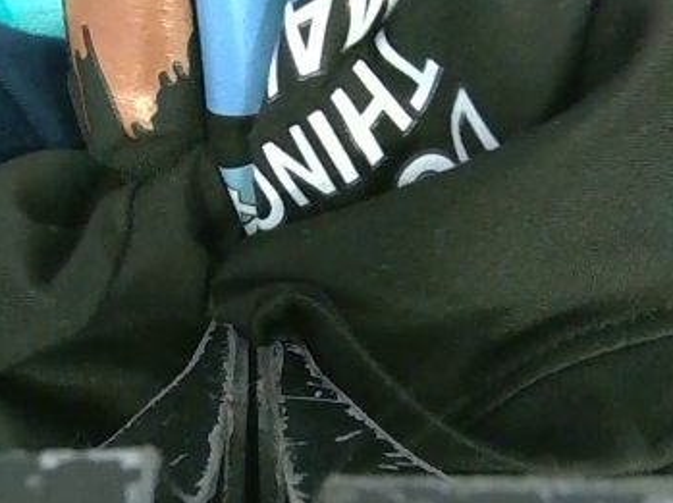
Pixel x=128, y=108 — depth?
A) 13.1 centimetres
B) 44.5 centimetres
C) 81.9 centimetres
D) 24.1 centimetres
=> A
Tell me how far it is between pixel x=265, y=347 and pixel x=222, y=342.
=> 0.7 centimetres
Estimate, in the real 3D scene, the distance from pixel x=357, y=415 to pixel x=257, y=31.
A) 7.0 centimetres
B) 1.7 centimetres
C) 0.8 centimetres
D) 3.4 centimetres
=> A
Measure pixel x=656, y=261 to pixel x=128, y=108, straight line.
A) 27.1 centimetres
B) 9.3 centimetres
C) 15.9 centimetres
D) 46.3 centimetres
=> B
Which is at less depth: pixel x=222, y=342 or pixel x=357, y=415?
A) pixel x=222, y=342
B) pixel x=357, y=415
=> B
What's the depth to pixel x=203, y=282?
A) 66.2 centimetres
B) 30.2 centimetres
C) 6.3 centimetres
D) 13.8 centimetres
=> D
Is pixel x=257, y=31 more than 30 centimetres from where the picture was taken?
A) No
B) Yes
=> A
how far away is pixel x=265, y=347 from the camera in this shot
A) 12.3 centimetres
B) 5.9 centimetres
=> A
